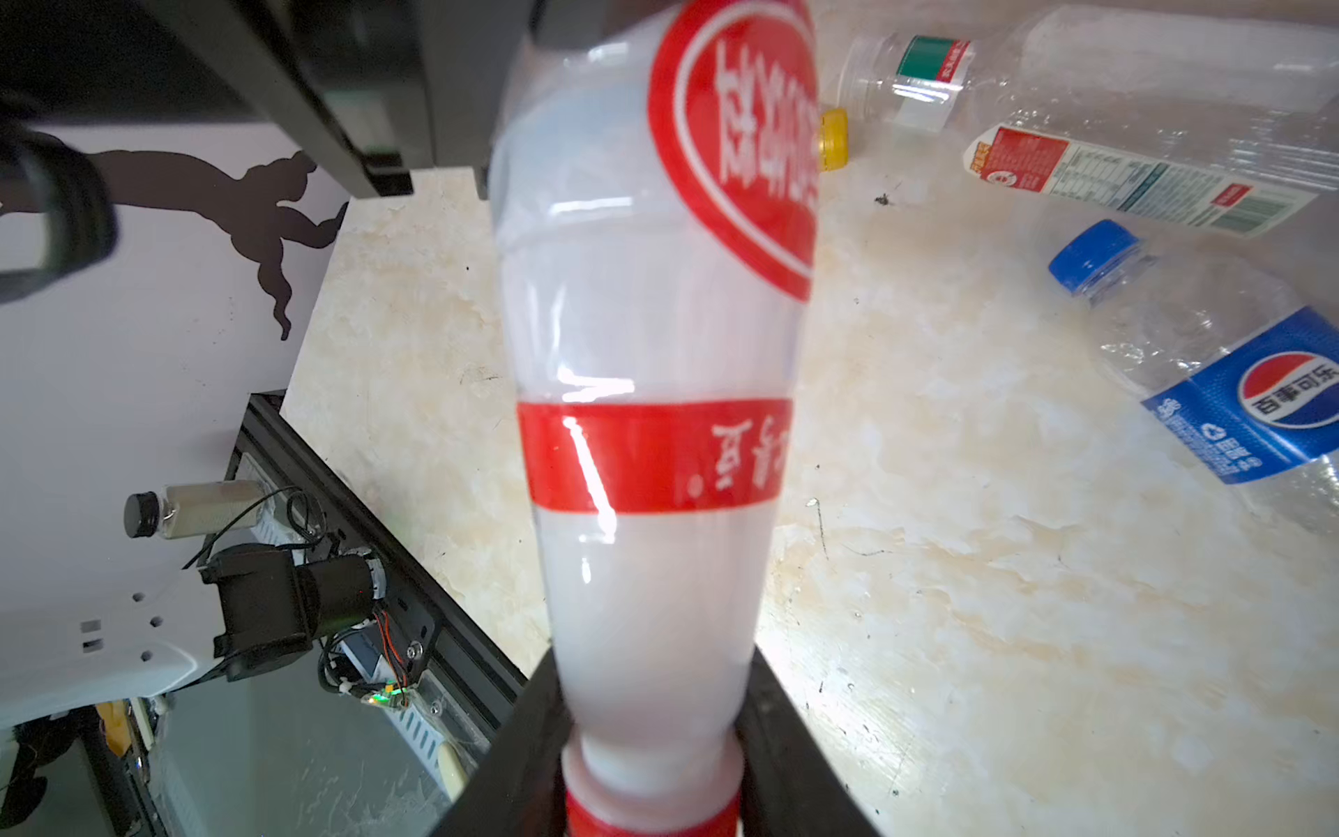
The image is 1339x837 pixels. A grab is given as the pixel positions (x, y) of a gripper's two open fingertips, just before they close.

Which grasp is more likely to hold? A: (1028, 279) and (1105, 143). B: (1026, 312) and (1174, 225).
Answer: B

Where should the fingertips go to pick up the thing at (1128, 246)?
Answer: [[1068, 326], [1122, 218]]

